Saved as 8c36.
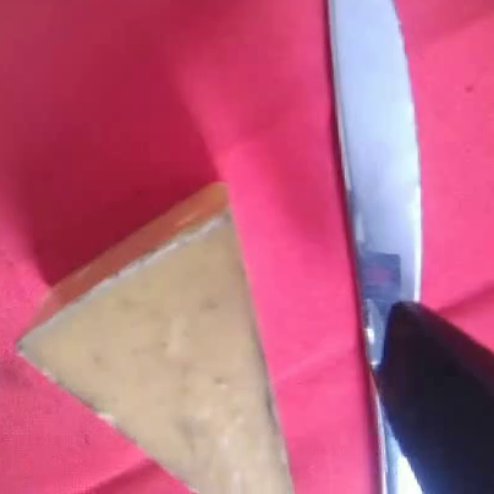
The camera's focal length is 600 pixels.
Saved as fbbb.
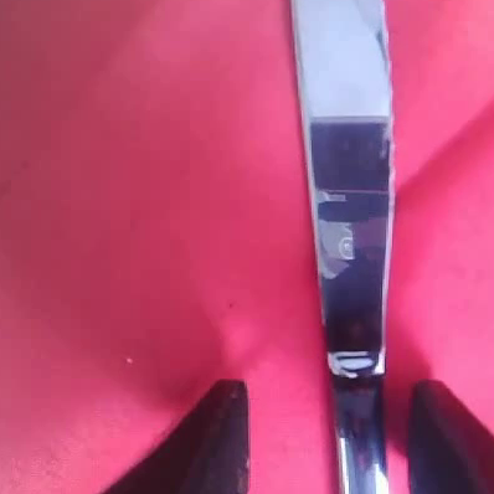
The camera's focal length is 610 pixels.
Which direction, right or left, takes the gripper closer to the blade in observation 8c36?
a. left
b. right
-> b.
